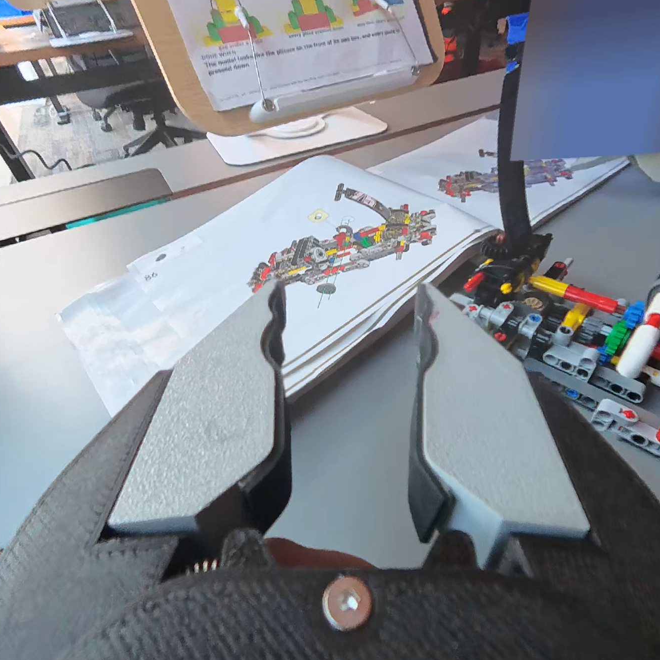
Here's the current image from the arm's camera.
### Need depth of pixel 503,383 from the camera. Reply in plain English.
About 3.4 in.

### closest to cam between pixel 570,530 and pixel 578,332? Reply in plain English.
Pixel 570,530 is nearer.

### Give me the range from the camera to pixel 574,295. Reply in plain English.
Depth: 7.9 in.

